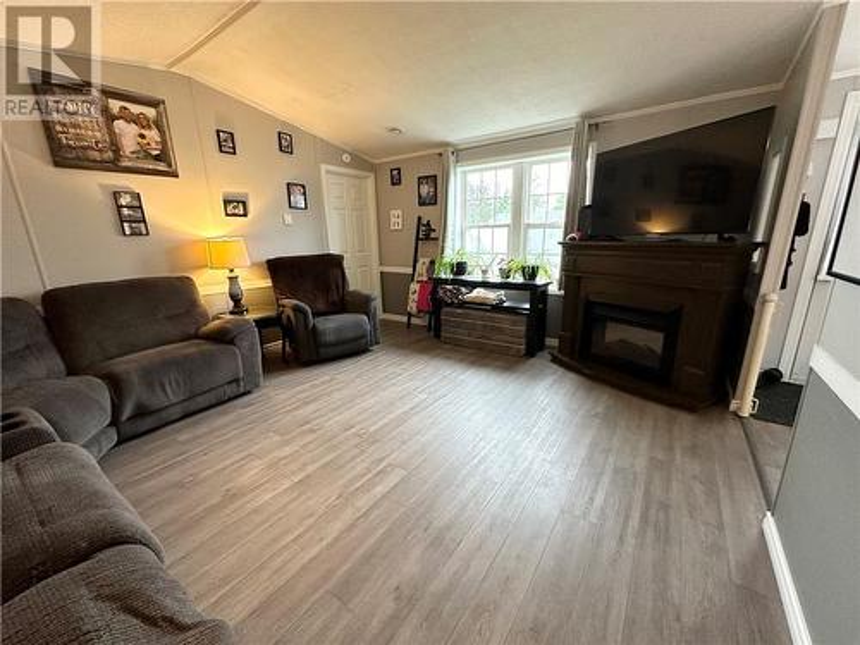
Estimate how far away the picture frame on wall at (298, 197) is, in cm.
402.3
